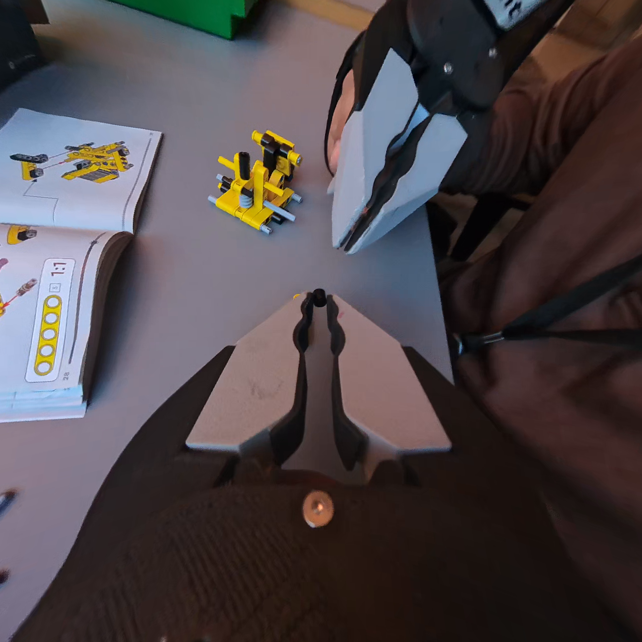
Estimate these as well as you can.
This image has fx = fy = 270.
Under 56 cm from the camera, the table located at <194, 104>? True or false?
true
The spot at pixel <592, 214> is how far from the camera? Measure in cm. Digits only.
20
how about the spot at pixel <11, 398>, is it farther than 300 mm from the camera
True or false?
false
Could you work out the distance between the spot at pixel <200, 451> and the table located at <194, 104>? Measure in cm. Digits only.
33
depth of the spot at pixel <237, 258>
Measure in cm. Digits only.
20
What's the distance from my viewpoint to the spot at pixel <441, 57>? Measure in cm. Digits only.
14
